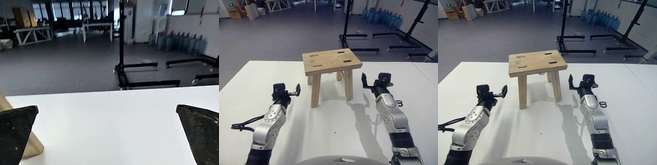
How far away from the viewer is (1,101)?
0.152 meters

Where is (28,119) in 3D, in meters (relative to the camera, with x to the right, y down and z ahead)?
(-0.050, 0.023, 0.083)

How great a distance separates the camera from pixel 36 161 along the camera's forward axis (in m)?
0.209

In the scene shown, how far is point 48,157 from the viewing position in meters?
0.217

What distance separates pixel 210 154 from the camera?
66mm

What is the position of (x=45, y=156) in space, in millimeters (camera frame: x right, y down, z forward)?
(-105, 120, 218)

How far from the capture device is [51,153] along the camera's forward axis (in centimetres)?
22.4

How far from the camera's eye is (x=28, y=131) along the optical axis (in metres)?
0.082

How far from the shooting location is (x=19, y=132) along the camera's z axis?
73mm

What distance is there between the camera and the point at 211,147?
6.6 centimetres

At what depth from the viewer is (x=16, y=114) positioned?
74 mm

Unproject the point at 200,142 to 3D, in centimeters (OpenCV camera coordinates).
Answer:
(4.7, 3.1, 7.3)
